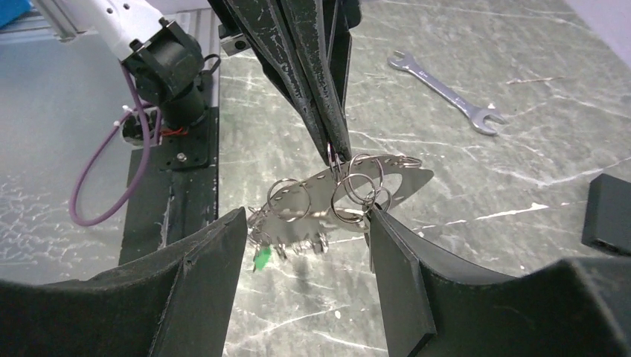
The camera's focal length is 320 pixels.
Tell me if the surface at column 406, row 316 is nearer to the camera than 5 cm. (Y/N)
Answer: N
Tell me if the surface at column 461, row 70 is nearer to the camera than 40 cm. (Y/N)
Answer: N
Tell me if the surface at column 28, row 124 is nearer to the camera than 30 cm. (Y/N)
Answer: N
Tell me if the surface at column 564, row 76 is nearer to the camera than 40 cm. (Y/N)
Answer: N
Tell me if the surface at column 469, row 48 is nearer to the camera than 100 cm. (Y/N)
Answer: Y
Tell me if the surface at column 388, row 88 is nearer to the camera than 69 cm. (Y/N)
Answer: Y
